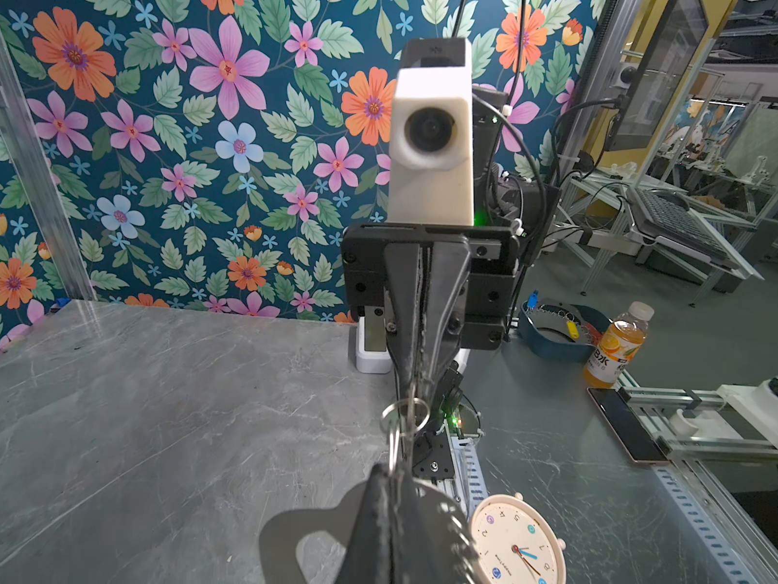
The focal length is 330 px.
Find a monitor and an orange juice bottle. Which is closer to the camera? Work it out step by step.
Monitor: pixel (681, 25), depth ≈ 48.6 cm
Orange juice bottle: pixel (627, 333), depth ≈ 66.9 cm
Depths: 48.6 < 66.9
Closer to the camera: monitor
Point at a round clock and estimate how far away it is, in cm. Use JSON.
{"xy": [520, 548], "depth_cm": 43.4}
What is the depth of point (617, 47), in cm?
56.4
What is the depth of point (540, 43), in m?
0.58
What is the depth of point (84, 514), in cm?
41.0
